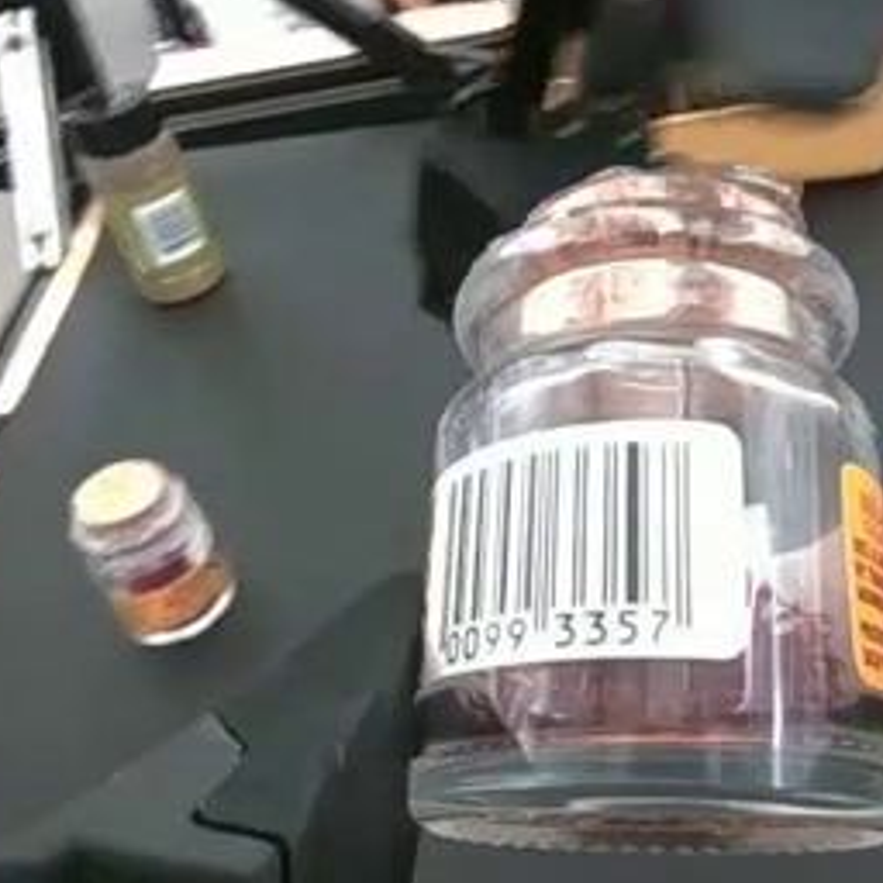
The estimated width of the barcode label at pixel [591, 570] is 0.7 inches.
